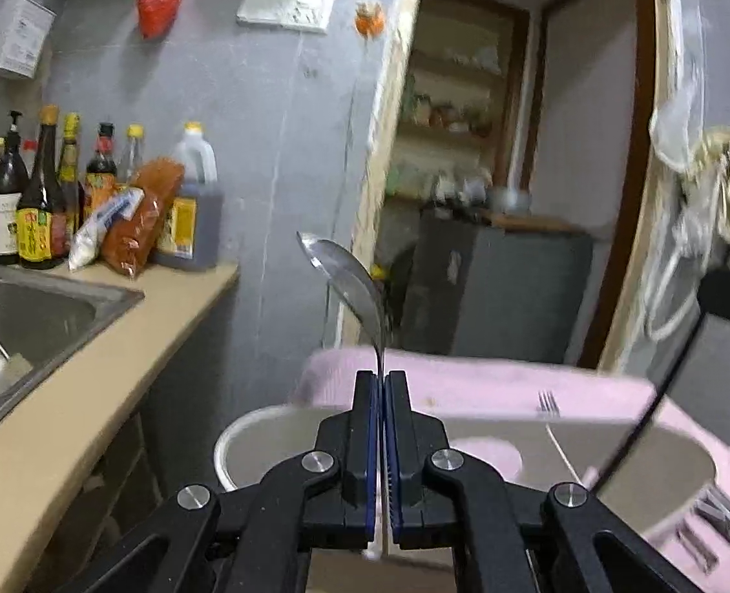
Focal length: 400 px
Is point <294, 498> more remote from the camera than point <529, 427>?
No

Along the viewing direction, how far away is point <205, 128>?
64.1 cm

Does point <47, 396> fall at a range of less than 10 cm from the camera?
No

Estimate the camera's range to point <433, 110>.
188.5 cm

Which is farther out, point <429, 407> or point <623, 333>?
Point <623, 333>

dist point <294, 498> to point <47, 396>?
30.3 cm

